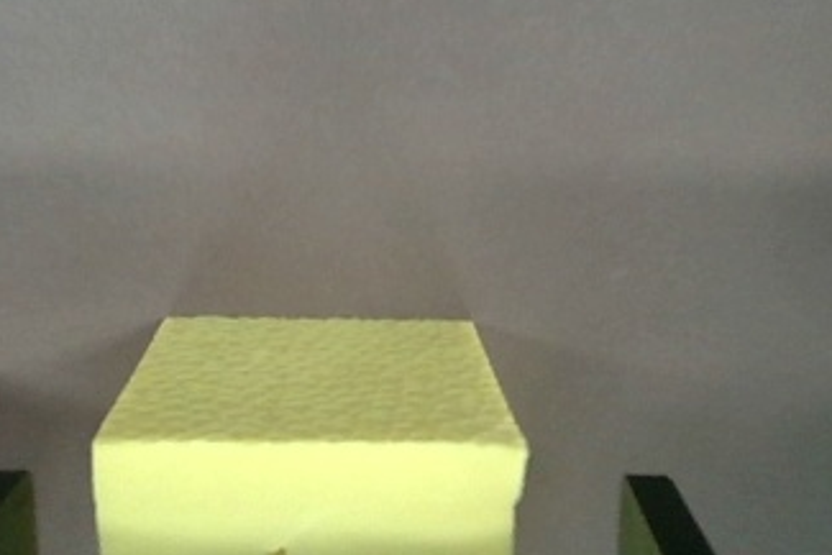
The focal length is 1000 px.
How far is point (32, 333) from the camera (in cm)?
19.1
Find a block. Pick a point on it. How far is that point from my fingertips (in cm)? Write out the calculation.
Where the fingertips would meet: at (327, 530), depth ≈ 16.4 cm
Block: at (311, 479), depth ≈ 13.3 cm
Ahead = object depth - fingertip depth = 13.3 - 16.4 = -3.1 cm
Right of the fingertips ≈ 0.0 cm
Down from the fingertips ≈ -1.9 cm
Straight-line distance = √(ahead² + right² + down²) = √((-3.1)² + 0.0² + (-1.9)²) = 3.6 cm
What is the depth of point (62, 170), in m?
0.19
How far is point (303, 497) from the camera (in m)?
0.13
